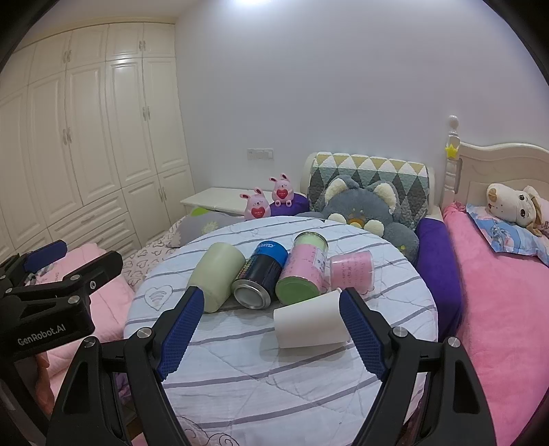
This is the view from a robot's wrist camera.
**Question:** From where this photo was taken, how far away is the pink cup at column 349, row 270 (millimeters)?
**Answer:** 304 mm.

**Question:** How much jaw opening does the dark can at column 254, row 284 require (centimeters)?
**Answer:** 5.6 cm.

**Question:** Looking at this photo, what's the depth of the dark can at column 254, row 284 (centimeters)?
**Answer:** 29.2 cm.

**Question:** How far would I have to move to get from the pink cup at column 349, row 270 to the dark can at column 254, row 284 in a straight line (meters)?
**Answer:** 0.144 m.

